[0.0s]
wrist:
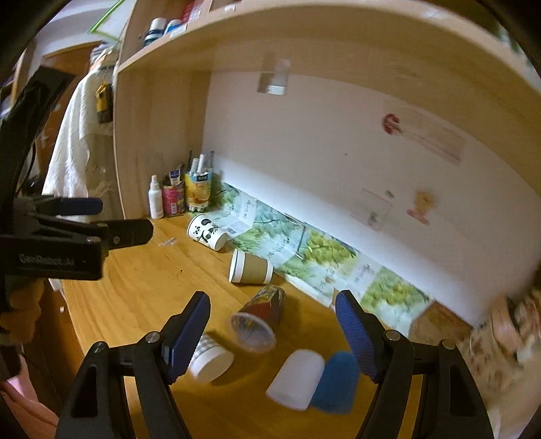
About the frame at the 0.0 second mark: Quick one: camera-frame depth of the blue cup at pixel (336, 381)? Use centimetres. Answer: 24.4 cm.
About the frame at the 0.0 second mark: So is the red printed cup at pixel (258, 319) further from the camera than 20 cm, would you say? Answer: Yes.
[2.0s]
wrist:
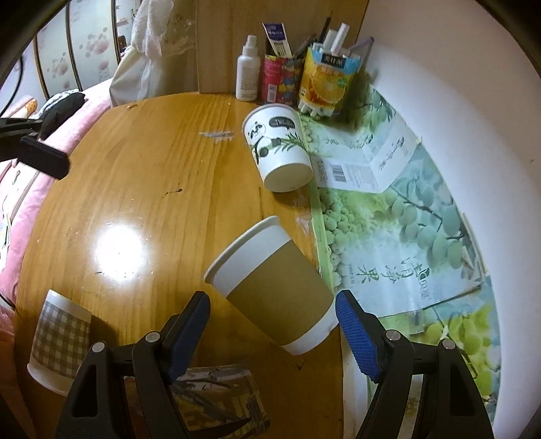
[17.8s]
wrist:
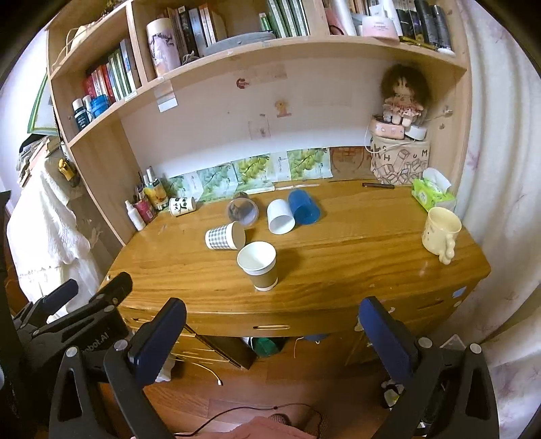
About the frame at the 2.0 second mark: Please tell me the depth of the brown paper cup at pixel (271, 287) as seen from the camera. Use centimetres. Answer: 12.0 cm.
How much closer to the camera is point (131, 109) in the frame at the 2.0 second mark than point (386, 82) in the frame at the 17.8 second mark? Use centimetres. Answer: 16.8 cm.
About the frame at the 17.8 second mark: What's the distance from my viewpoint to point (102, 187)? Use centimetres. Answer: 54.4 cm.
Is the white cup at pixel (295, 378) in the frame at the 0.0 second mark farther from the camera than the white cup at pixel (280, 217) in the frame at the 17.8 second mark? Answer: No.
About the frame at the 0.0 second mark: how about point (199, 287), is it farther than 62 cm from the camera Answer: No.
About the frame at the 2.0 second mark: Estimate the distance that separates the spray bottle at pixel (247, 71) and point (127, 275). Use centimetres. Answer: 35.5 cm.
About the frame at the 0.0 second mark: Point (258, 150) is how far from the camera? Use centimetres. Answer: 49.9 cm.
